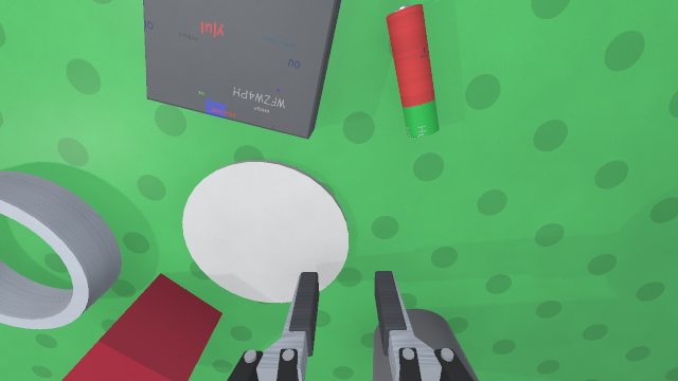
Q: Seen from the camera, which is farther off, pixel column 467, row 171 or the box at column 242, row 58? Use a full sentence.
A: Measured from the camera, the farther of pixel column 467, row 171 and the box at column 242, row 58 is pixel column 467, row 171.
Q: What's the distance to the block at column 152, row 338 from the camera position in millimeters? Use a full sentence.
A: The range from the camera to the block at column 152, row 338 is 148 millimeters.
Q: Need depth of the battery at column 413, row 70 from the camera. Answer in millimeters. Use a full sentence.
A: In camera coordinates, the battery at column 413, row 70 has a depth of 110 millimeters.
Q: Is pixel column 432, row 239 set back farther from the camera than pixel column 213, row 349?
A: no
